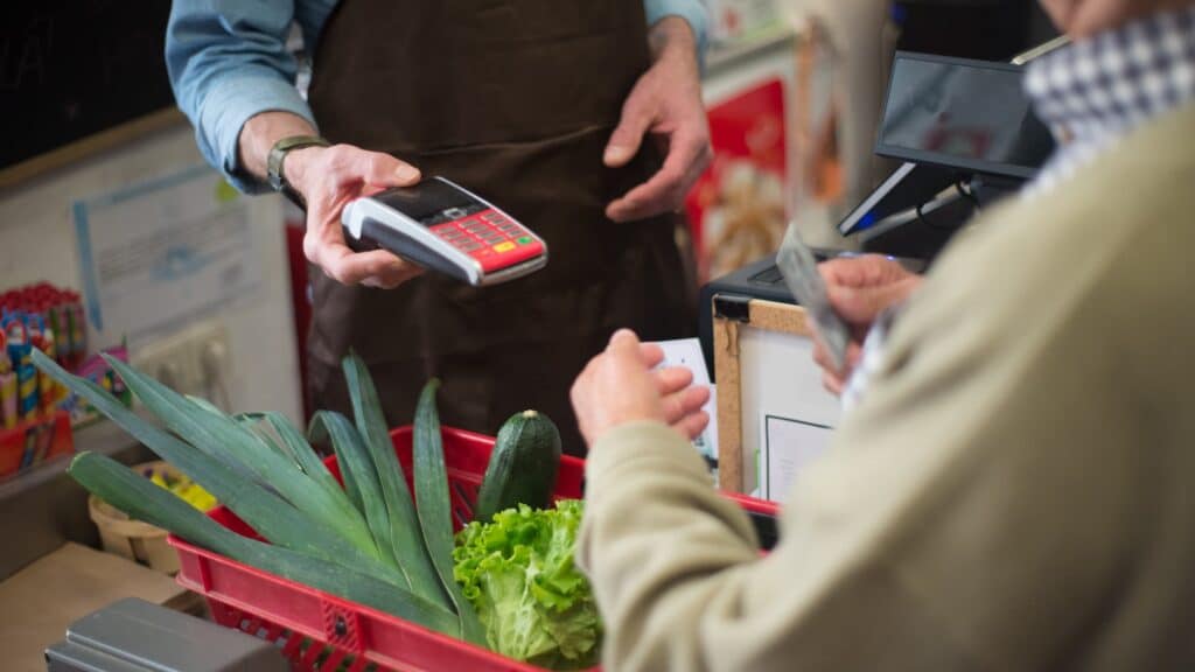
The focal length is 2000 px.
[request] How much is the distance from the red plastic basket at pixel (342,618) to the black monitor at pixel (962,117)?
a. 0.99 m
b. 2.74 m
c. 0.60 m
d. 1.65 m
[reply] c.
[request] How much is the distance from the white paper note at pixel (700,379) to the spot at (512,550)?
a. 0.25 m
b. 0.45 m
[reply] a.
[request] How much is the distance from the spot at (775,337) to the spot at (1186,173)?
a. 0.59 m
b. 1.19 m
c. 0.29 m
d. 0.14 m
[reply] a.
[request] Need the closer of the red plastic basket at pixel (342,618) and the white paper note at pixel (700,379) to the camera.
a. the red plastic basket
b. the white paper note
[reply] a.
